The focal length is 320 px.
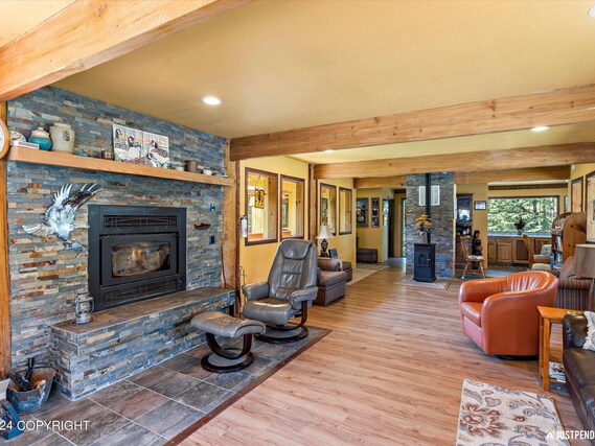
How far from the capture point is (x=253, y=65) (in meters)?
2.37

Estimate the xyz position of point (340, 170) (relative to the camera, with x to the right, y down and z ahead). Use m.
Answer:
(0.93, -1.12, 6.94)

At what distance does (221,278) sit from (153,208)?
1443 mm

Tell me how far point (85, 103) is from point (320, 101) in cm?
223

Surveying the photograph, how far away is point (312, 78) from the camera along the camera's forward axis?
2591 mm

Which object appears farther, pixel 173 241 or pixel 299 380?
pixel 173 241

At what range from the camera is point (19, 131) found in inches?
107

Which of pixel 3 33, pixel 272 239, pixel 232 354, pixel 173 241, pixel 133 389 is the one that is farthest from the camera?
pixel 272 239

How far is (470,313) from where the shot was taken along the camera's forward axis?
11.5 ft

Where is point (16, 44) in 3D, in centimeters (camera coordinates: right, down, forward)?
(-175, -112, 209)

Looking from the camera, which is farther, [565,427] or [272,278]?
[272,278]

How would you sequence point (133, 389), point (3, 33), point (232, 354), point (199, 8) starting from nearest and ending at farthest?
point (199, 8) < point (3, 33) < point (133, 389) < point (232, 354)

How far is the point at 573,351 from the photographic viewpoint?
2293 millimetres

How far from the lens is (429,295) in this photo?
597 centimetres

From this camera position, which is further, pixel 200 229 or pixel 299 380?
pixel 200 229

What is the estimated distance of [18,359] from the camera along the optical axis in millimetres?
2698

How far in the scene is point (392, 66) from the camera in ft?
7.70

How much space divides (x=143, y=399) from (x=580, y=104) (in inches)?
170

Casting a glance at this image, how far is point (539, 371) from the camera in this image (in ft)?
9.49

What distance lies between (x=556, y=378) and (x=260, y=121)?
3789 mm

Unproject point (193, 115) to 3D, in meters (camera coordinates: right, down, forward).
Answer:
(-1.14, -1.19, 3.63)

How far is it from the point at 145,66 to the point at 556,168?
7.96 metres

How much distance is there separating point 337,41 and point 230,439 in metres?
2.63
